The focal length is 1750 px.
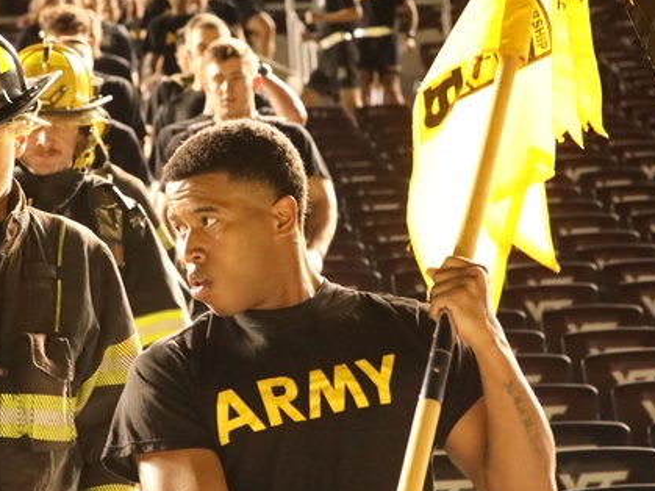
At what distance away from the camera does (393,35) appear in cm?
1604

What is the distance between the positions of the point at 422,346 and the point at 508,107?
29.6 inches

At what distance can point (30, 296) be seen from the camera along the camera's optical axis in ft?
11.9

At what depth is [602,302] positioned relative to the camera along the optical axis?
34.2ft

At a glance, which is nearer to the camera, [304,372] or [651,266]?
[304,372]

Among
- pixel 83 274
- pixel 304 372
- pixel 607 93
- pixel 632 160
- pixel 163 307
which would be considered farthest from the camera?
pixel 607 93

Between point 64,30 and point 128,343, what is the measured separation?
312 centimetres

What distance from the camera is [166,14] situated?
41.0 ft

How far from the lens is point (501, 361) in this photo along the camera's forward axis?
298cm

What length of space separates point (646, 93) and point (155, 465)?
14943mm

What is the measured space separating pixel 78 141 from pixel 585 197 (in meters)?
8.54

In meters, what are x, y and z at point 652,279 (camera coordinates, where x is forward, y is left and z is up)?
(10.69, -1.96, -0.21)

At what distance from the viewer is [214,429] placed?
294cm

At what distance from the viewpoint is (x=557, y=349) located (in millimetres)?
9408

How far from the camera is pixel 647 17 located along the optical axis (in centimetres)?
388

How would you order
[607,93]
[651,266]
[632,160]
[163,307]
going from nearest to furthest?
[163,307] → [651,266] → [632,160] → [607,93]

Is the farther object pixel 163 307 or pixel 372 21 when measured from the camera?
pixel 372 21

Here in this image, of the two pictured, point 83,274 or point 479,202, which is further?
point 83,274

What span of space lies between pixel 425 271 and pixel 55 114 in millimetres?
2341

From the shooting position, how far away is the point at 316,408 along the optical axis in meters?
2.91

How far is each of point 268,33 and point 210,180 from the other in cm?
1045

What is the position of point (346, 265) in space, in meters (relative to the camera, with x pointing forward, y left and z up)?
(10.98, -0.12, -0.12)

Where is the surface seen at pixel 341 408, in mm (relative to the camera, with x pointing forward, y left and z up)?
(2929, -24, -273)
